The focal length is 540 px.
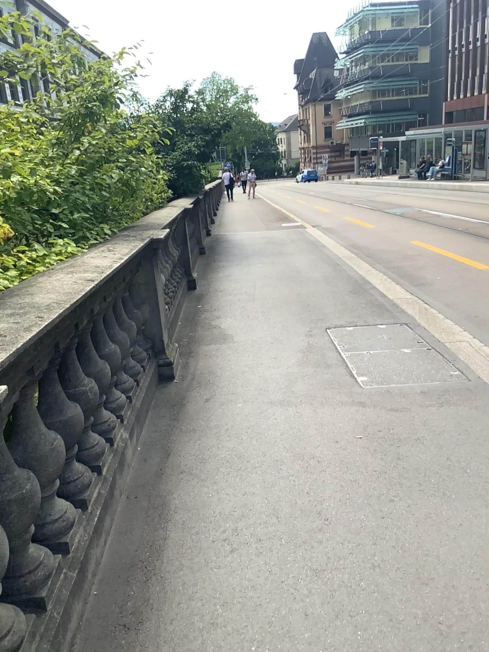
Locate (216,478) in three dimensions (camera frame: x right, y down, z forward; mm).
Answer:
(-129, 766, 2605)

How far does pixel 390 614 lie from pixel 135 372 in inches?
82.8

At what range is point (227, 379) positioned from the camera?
12.3ft

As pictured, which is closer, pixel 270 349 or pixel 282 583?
pixel 282 583

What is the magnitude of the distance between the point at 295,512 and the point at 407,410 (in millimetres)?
1119

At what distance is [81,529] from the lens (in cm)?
195

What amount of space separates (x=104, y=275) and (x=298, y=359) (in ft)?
7.18

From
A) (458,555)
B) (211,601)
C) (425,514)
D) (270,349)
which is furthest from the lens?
(270,349)

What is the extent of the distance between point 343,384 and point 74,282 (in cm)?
212

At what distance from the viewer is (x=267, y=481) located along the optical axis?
2.56 m

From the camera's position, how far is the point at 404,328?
15.2 ft

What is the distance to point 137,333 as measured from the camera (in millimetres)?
3590

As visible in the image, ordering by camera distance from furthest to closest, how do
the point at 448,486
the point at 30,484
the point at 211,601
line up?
the point at 448,486
the point at 211,601
the point at 30,484

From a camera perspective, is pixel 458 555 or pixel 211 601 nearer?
pixel 211 601

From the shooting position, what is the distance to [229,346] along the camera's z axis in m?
4.36

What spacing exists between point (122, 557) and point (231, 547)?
425 millimetres

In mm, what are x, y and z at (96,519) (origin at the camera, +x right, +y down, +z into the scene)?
(-564, 772, 2092)

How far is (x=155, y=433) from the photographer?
3107 millimetres

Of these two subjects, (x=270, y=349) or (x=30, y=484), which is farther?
(x=270, y=349)

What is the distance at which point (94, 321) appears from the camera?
96.7 inches

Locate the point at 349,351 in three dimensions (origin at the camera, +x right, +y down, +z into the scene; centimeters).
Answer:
(79, 24, 407)

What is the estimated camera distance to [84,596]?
1848 mm

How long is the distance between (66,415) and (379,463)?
1507 millimetres
